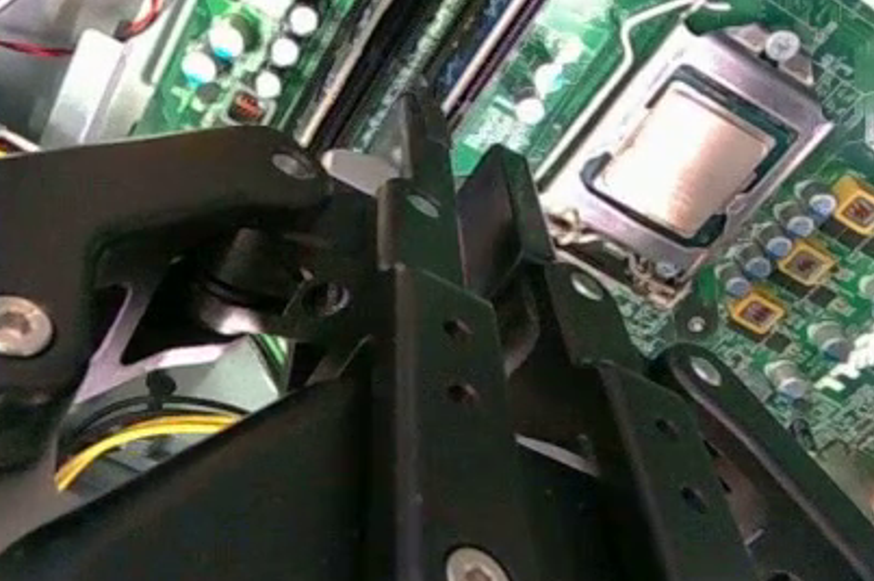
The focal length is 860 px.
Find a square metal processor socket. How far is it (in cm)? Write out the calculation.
Position in the image: (695, 155)
Opposite edges: (648, 219), (721, 106)
Size in the image = sqrt((721 - 648)^2 + (219 - 106)^2) = 135 px
Physical size ≈ 3.2 cm
Distance = focal length * physical size / size in the image = 860 * 3.2 / 135 = 20.4 cm
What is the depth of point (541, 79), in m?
0.198
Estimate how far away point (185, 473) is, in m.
0.071
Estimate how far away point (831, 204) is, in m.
0.205
